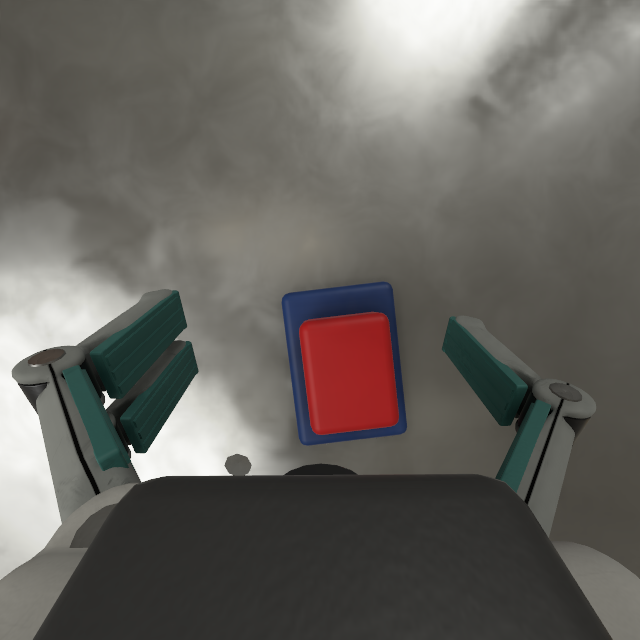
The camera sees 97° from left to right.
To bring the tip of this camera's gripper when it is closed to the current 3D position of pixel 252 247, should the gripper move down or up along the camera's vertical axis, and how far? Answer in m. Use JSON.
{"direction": "up", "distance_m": 0.078}

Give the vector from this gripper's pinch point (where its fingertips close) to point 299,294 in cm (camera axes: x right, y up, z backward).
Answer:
(-1.7, 2.8, -11.0)

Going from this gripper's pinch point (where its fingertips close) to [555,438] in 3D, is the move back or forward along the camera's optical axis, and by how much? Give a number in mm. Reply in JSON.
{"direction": "back", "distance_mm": 61}

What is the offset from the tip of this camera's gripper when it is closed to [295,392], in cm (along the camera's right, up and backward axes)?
(-2.1, -5.8, -11.5)

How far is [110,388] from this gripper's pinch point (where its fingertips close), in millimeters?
80

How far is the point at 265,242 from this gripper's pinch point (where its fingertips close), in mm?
175

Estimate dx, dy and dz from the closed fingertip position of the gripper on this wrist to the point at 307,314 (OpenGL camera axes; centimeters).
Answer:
(-1.0, 1.1, -10.9)

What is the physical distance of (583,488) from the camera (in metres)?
0.294

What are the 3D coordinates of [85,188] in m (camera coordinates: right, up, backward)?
(-0.229, 0.129, -0.273)

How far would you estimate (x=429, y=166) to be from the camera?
27.5cm

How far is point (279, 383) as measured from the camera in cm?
28.6

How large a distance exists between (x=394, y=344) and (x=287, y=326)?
0.311ft

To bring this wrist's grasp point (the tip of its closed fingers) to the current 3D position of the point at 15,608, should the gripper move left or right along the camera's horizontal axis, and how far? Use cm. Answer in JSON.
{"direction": "left", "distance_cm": 3.2}

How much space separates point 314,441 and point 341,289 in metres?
0.137

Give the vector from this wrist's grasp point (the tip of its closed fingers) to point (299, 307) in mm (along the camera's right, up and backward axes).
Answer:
(-17, 17, -109)

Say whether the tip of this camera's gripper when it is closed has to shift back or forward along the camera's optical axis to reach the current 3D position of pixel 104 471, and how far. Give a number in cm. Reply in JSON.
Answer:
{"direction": "back", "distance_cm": 8.1}

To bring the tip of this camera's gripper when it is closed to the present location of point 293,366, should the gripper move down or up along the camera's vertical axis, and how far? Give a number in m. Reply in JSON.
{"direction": "down", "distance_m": 0.035}

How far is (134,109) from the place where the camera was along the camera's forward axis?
0.270m

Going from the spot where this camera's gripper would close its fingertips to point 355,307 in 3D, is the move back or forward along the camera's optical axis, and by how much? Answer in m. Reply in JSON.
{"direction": "forward", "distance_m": 0.109}

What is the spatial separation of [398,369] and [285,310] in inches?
4.40
